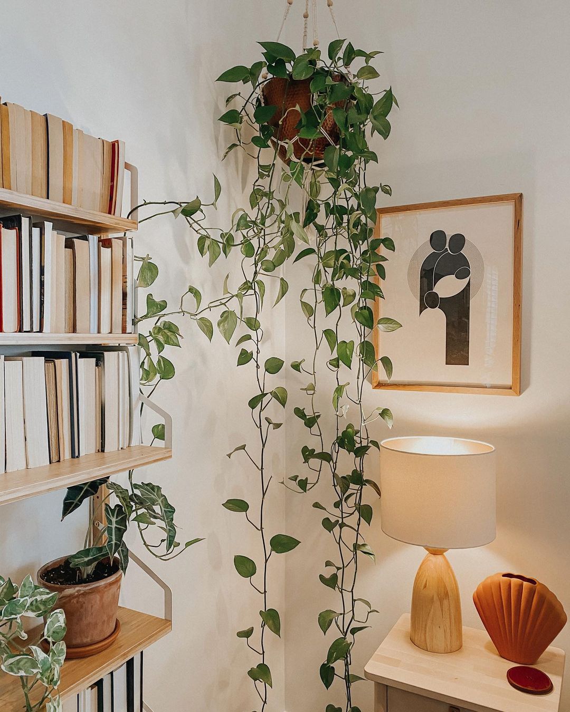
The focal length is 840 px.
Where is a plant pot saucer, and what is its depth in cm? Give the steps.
Position in the image: (89, 648)
Edge pixels: (44, 650), (120, 632)
Apparent span = sqrt((120 - 44)^2 + (650 - 632)^2) = 78 px
True span ≈ 12.6 cm
Depth = focal length * true span / apparent span = 840 * 12.6 / 78 = 135.7 cm
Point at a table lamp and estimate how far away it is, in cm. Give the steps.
Position in the image: (437, 522)
Edge pixels: (437, 437), (437, 651)
Apparent span = 651 - 437 = 214 px
True span ≈ 43.0 cm
Depth = focal length * true span / apparent span = 840 * 43.0 / 214 = 168.8 cm
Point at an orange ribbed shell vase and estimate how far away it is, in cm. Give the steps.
Position in the image: (519, 616)
Edge pixels: (487, 577), (545, 648)
Apparent span = sqrt((545 - 487)^2 + (648 - 577)^2) = 92 px
True span ≈ 18.3 cm
Depth = focal length * true span / apparent span = 840 * 18.3 / 92 = 167.1 cm
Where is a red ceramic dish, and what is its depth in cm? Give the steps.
Position in the image: (529, 680)
Edge pixels: (506, 672), (552, 687)
Apparent span = sqrt((552 - 506)^2 + (687 - 672)^2) = 48 px
True span ≈ 9.3 cm
Depth = focal length * true span / apparent span = 840 * 9.3 / 48 = 162.8 cm
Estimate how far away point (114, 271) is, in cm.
140.9
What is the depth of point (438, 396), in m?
1.940
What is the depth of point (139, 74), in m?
1.657
